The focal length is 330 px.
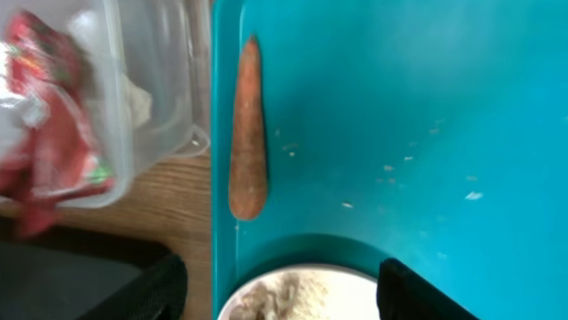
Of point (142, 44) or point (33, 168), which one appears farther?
point (142, 44)

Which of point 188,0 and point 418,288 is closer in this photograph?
point 418,288

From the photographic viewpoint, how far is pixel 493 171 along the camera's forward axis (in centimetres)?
21.3

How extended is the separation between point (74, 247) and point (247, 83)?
8.92 inches

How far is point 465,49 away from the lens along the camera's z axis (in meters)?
0.198

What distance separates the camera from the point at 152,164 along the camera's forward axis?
26.8 cm

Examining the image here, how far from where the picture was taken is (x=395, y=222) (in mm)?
237

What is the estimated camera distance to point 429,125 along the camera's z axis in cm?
21.4

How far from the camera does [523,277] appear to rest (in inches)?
8.95

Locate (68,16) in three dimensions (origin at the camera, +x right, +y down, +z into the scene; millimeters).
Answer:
(-166, -110, 250)

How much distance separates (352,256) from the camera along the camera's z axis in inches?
9.89

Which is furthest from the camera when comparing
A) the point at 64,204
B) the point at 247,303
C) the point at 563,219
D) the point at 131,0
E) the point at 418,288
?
the point at 247,303

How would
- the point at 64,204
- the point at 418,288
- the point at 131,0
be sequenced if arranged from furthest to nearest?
1. the point at 131,0
2. the point at 64,204
3. the point at 418,288

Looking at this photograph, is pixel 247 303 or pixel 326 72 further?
pixel 247 303

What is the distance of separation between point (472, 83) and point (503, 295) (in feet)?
0.497

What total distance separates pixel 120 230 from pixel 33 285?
0.137 meters

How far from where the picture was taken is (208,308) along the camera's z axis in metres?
0.300

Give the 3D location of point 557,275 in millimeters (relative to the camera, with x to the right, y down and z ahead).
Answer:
(184, 78, 222)

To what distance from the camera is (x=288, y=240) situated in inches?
10.25

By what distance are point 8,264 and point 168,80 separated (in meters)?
0.276

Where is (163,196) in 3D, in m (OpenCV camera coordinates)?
(-0.102, 0.031, 0.279)

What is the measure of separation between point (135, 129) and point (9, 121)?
215 mm

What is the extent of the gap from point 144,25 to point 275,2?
0.101 meters
